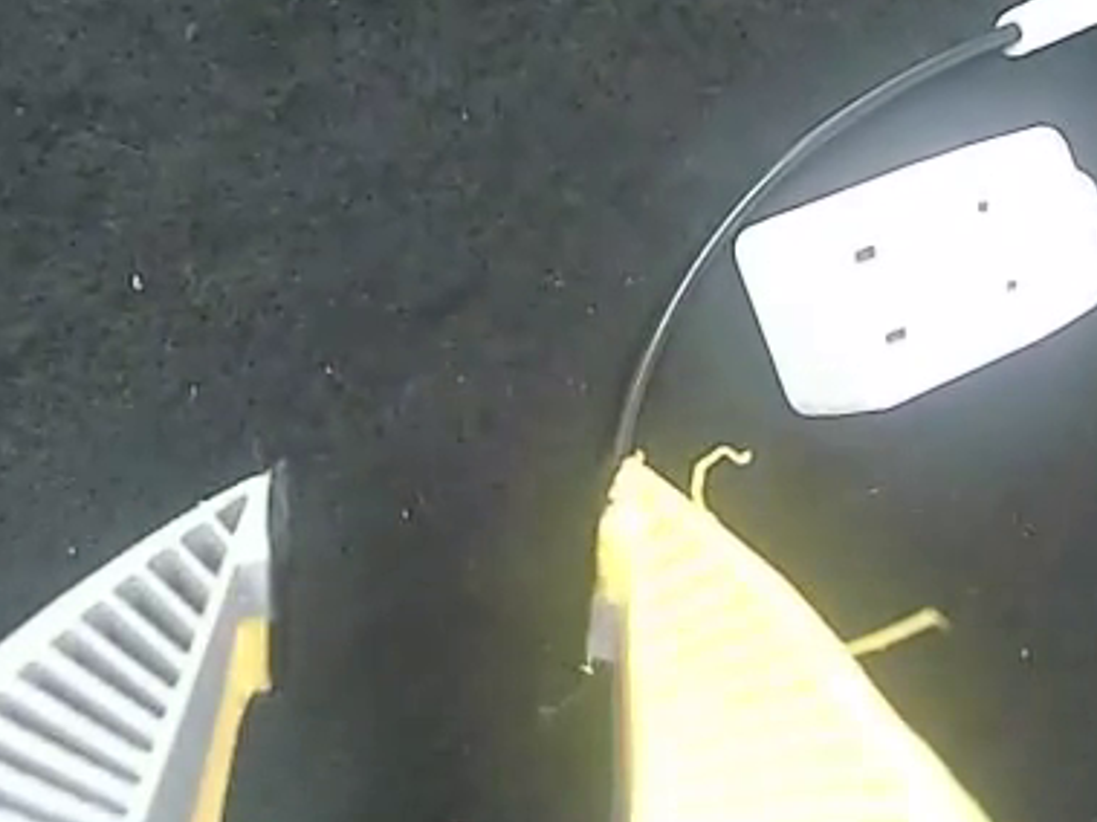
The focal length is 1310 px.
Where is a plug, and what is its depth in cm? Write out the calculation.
Pixel: (945, 264)
Edges: (896, 173), (971, 370)
Size in the image = sqrt((971 - 896)^2 + (370 - 173)^2) = 211 px
Physical size ≈ 2.9 cm
Distance from the camera = focal length * physical size / size in the image = 1310 * 2.9 / 211 = 18.0 cm
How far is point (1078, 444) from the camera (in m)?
0.204
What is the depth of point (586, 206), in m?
0.187
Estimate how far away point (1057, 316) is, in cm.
18.3
